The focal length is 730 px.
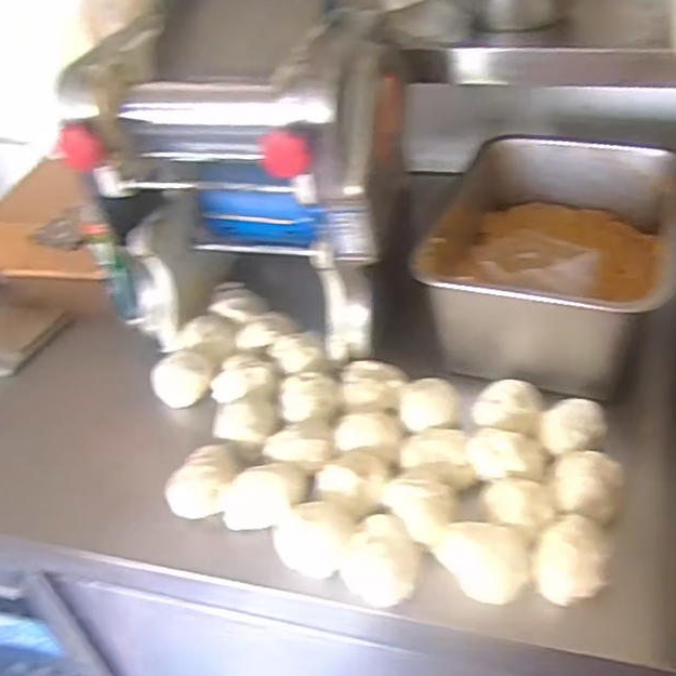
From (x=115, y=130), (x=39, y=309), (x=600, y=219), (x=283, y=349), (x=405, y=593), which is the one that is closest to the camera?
(x=405, y=593)

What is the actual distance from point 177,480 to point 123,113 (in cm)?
36.9

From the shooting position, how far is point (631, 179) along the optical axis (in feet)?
3.015

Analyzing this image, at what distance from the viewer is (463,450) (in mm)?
713

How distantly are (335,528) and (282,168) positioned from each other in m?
0.325

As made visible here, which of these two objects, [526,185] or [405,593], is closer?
[405,593]

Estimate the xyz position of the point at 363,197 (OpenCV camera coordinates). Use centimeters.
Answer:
(2.5, -13.3, 69.4)

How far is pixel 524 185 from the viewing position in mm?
976

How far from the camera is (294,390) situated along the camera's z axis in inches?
31.81

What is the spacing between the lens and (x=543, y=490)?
665 millimetres

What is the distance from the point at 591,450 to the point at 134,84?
0.596 m

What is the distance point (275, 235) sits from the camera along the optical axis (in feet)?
3.048

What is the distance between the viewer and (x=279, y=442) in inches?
29.72

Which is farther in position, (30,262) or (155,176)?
(30,262)

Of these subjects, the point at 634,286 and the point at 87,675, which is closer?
the point at 634,286

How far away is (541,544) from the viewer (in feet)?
2.047

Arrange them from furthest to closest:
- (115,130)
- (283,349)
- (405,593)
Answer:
1. (283,349)
2. (115,130)
3. (405,593)

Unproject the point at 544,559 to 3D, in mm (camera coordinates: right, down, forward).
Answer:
(178, 191, 619)

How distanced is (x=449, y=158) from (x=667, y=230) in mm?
485

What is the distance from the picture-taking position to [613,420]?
2.731 feet

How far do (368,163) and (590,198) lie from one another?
41.5 cm

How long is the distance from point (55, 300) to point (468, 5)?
2.249ft

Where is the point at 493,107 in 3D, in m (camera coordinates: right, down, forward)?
(0.254, -0.375, 1.183)
